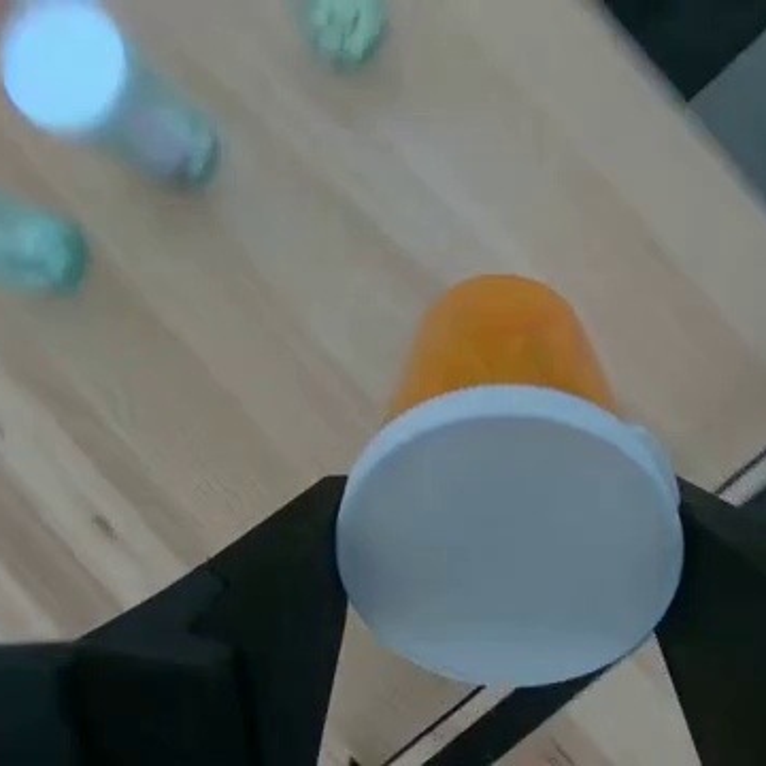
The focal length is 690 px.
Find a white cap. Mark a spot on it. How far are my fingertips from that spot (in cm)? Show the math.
Where the fingertips would meet: at (488, 502), depth ≈ 10.9 cm
White cap: at (509, 501), depth ≈ 8.6 cm
Forward = object depth − fingertip depth = 8.6 − 10.9 = -2.3 cm
Right of the fingertips ≈ 0.0 cm
Down from the fingertips ≈ -0.4 cm
Straight-line distance = √(forward² + right² + down²) = √((-2.3)² + 0.0² + (-0.4)²) = 2.3 cm
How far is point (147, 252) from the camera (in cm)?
20.2
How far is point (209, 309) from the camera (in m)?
0.203
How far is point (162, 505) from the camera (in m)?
0.207
